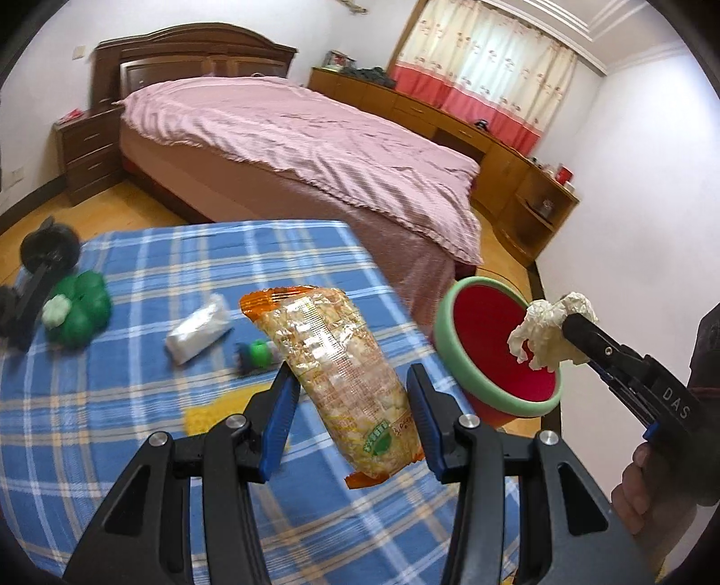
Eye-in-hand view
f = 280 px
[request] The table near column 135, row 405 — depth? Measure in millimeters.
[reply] It's roughly 168 millimeters from the lens.
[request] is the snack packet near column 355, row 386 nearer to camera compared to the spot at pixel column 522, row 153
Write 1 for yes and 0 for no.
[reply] 1
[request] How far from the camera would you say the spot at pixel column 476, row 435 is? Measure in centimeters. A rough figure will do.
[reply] I'd estimate 7 centimeters.
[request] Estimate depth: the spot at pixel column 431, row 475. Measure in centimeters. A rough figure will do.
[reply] 22 centimeters from the camera.
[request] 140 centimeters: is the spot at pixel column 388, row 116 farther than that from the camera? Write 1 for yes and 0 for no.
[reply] 1
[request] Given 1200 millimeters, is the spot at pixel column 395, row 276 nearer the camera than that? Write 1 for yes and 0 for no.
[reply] 1
